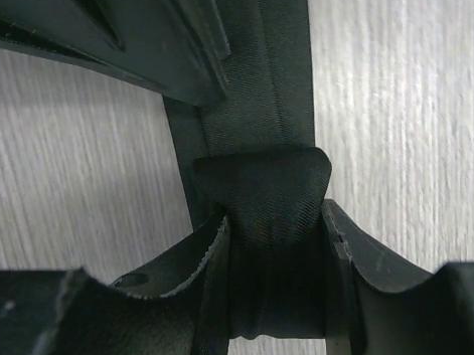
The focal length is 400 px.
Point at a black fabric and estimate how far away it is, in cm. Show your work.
Location: (271, 191)
Edge pixels: (262, 153), (265, 334)
Span in pixels = sqrt((265 - 262)**2 + (334 - 153)**2) = 181 px
Actual span ~ 6.6 cm
Depth = focal length * actual span / span in pixels = 400 * 6.6 / 181 = 14.6 cm
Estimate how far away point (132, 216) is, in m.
0.16
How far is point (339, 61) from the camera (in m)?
0.15
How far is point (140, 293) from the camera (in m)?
0.07
